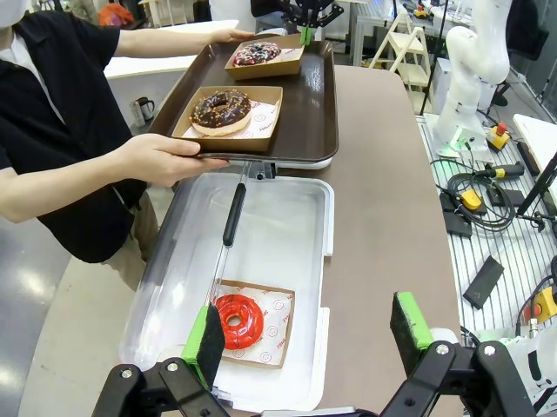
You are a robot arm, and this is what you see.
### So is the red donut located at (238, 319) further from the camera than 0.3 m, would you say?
Yep.

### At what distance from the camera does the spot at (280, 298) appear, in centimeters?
Its depth is about 51.3 cm.

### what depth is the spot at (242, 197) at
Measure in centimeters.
40.9 cm.

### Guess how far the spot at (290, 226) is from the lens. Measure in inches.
Close to 23.9 in.

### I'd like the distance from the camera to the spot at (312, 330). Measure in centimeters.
The camera is 48.1 cm from the spot at (312, 330).

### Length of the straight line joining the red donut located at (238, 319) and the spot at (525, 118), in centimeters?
Somewhere around 132.8 cm.

